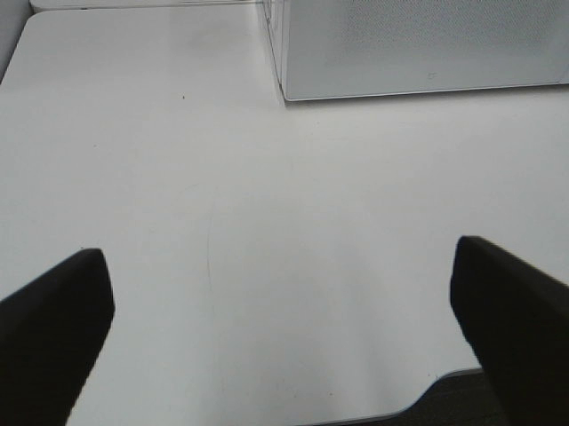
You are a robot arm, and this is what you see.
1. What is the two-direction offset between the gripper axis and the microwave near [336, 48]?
Translate 6.4 centimetres to the right and 5.0 centimetres up.
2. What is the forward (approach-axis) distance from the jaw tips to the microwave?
Roughly 40.4 centimetres ahead of the tips.
